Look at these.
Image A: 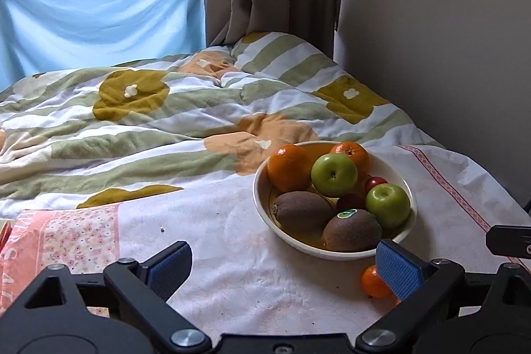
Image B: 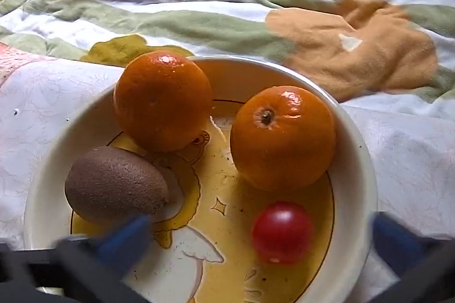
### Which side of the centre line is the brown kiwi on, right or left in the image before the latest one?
right

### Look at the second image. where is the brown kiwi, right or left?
left

